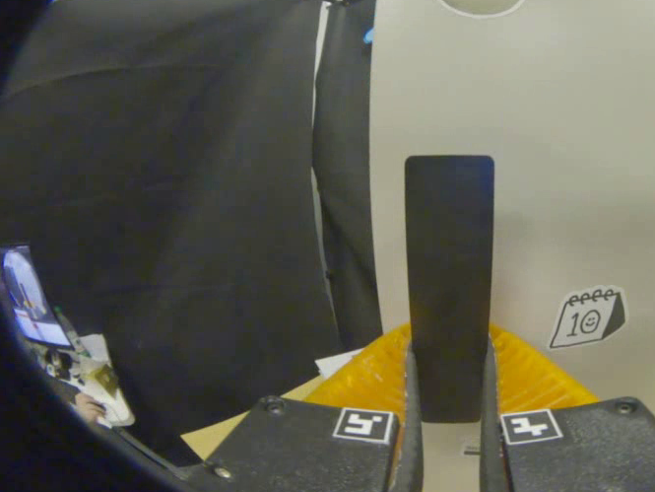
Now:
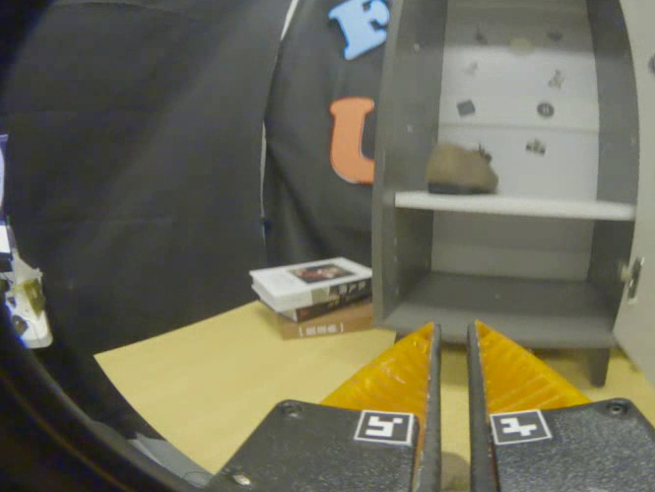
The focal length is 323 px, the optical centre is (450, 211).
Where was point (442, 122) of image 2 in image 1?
hidden
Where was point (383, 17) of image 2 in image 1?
hidden
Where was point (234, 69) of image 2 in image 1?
[266, 116]
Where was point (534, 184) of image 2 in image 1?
hidden
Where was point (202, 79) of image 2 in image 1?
[229, 134]
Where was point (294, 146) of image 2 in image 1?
[351, 203]
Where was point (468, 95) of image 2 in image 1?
hidden
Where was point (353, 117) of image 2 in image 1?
hidden
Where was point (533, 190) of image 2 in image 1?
hidden
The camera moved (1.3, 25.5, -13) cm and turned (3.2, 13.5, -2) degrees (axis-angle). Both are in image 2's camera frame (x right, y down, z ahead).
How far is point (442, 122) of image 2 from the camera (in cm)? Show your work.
In image 1: hidden, so can't triangulate
Depth by eye ≈ 67.5 cm
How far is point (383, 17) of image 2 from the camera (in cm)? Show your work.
In image 1: hidden, so can't triangulate
Depth by eye ≈ 94.2 cm
